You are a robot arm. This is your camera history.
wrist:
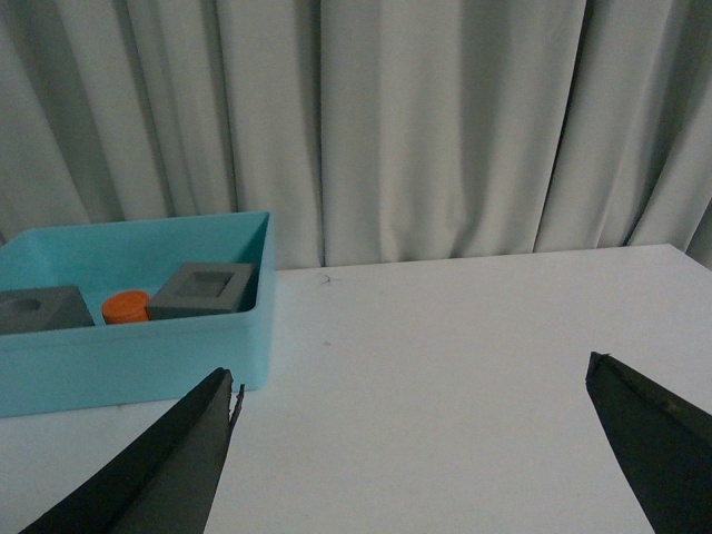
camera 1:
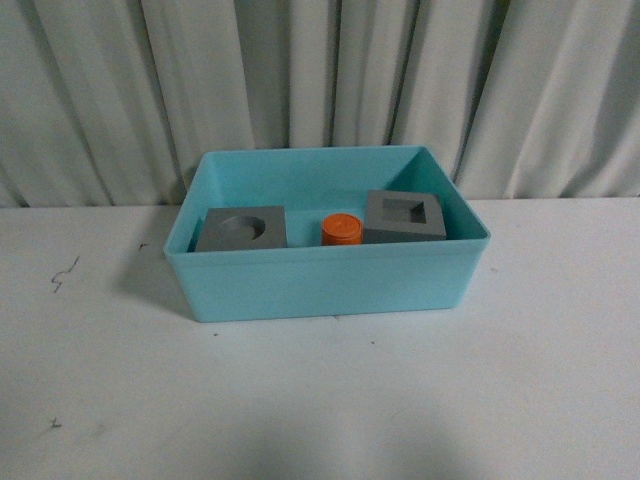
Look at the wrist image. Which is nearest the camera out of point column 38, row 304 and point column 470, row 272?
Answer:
Point column 38, row 304
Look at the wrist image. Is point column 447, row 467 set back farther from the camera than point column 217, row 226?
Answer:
No
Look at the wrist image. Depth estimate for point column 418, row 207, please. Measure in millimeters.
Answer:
629 millimeters
